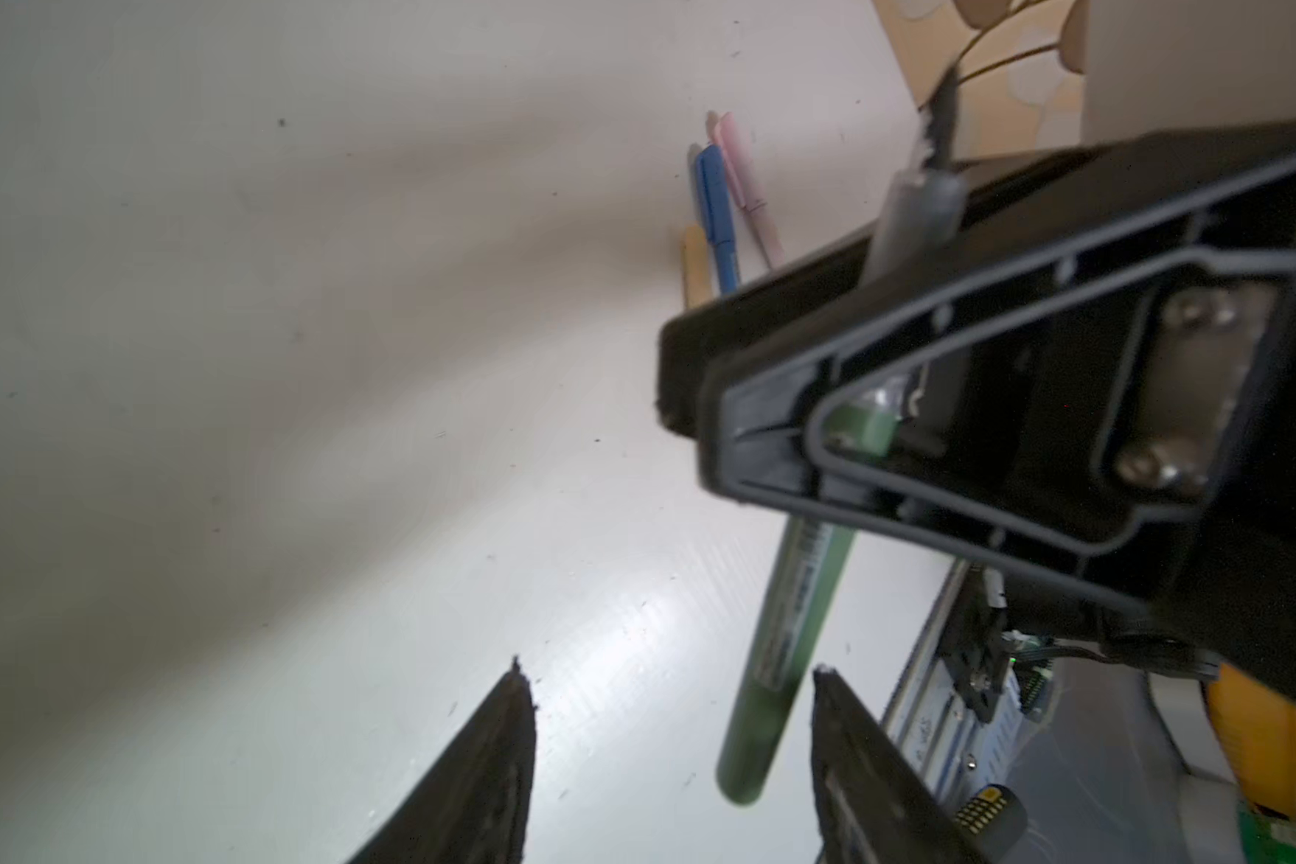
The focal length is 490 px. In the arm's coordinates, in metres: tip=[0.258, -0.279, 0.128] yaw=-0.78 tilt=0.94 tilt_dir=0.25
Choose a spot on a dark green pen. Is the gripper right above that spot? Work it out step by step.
Dark green pen: at (795, 615)
Going straight down, the gripper lands at: (490, 647)
Gap right in the image ≈ 0.009 m
Gap up in the image ≈ 0.016 m
Image right, in the arm's axes = (cos(yaw), sin(yaw)) = (cos(-0.78), sin(-0.78)) = (0.711, -0.703)
Image up, in the arm's axes = (-sin(yaw), cos(yaw)) = (0.703, 0.711)
Move = gap right × image right + gap up × image up = 0.009 × (0.711, -0.703) + 0.016 × (0.703, 0.711) = (0.018, 0.005) m
Target = tip + move = (0.258, -0.279) + (0.018, 0.005) = (0.276, -0.274) m
Distance to move = √(0.018² + 0.005²) = 0.019 m
Lined up (within 0.02 m)? 0.019 < 0.02, so yes
